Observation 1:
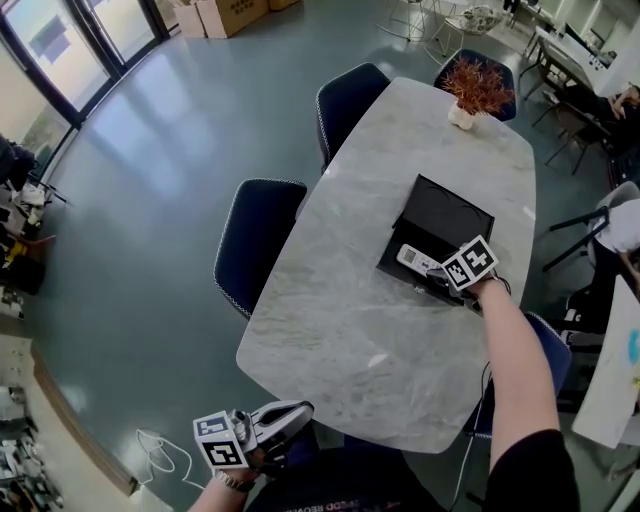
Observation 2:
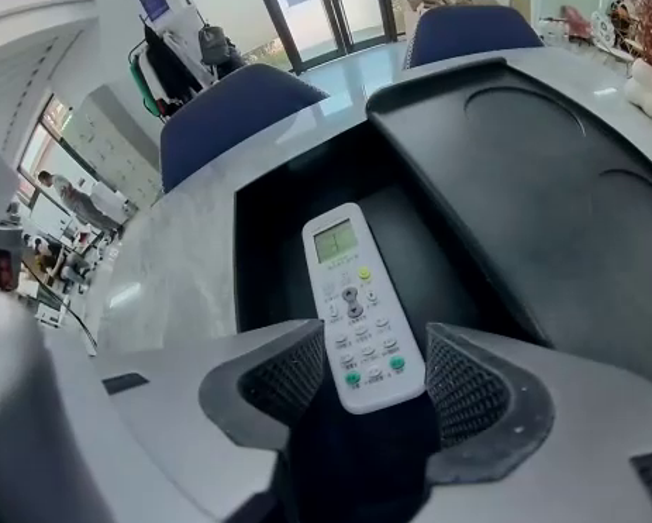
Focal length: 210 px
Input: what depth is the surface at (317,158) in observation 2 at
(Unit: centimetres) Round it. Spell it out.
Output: sixteen centimetres
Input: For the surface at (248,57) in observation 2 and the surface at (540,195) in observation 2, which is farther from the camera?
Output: the surface at (248,57) in observation 2
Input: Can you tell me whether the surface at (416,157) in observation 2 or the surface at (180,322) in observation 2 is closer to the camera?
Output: the surface at (416,157) in observation 2
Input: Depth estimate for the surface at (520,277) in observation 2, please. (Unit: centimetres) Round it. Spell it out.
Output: six centimetres
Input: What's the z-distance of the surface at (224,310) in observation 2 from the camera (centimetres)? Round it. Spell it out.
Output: nineteen centimetres
